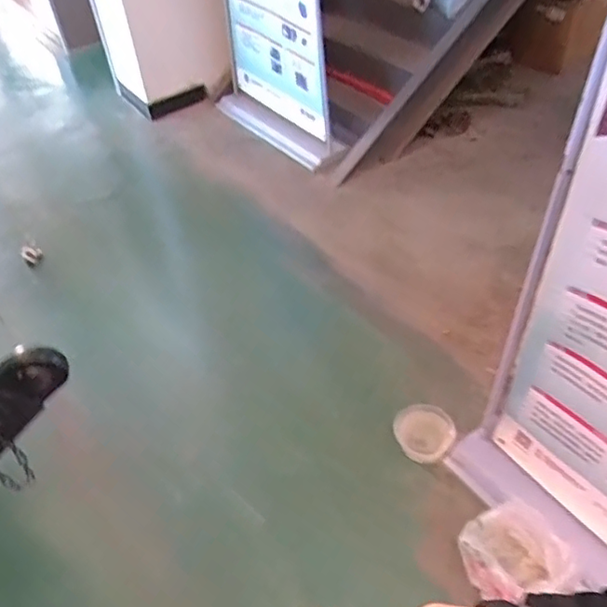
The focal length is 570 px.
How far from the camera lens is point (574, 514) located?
151.5cm

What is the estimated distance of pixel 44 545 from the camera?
1.669 meters

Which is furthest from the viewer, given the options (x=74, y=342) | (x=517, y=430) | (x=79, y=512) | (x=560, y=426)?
(x=74, y=342)

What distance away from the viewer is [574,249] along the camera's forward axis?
3.952 ft

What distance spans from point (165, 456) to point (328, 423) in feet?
1.804

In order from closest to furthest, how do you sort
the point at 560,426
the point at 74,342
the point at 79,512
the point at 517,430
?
the point at 560,426
the point at 517,430
the point at 79,512
the point at 74,342

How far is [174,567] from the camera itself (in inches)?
67.11

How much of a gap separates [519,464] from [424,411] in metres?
0.293

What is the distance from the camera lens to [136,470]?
71.73 inches

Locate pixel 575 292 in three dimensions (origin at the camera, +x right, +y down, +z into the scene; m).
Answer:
(0.581, -0.023, 1.227)

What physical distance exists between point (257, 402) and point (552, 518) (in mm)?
889

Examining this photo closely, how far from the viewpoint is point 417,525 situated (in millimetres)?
1670

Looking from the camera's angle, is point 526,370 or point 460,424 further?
point 460,424

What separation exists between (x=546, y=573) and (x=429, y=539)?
30.6cm

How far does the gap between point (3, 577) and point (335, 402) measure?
1219mm

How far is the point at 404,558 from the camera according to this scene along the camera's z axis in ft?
5.501

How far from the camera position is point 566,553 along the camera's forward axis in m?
1.373

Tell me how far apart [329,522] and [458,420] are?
63.1 cm

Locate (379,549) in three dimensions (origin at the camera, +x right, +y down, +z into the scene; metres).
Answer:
(0.224, 0.728, 1.699)

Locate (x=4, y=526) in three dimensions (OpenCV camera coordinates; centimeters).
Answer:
(-85.3, 63.5, 163.8)

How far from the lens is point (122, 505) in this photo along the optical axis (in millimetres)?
1766

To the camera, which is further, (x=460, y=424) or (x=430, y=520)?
(x=460, y=424)
